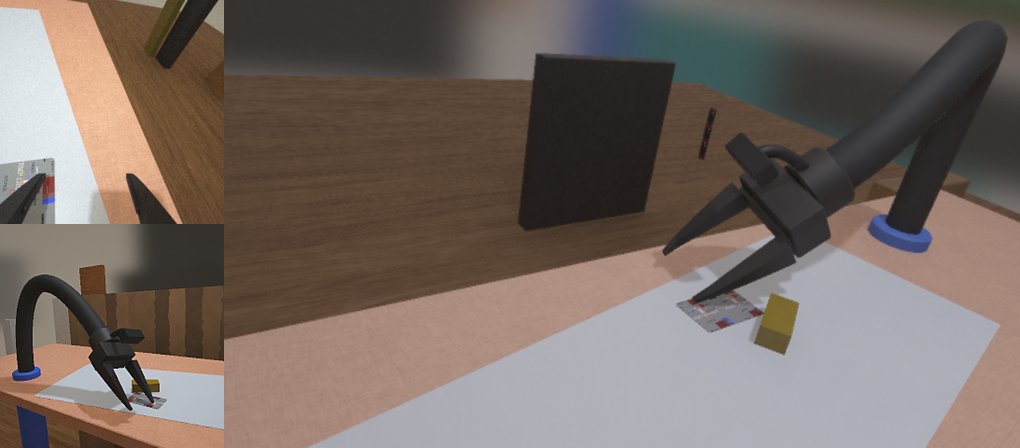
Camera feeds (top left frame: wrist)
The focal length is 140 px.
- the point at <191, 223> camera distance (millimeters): 1039
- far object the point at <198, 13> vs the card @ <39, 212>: point at <198, 13>
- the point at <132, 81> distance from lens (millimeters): 1793
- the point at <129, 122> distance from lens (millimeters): 193
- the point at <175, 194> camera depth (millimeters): 1124
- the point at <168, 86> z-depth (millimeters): 1919
